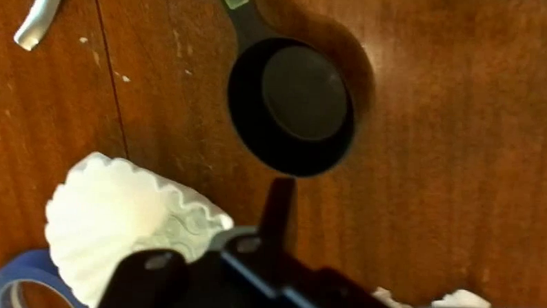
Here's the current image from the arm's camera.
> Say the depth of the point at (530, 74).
about 30.3 cm
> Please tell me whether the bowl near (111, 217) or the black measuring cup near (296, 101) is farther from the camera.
the bowl
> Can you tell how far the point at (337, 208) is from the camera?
about 37.9 cm
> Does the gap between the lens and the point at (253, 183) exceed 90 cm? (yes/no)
no
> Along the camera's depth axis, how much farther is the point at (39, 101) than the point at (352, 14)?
about 10.0 cm
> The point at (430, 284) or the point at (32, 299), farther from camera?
the point at (32, 299)
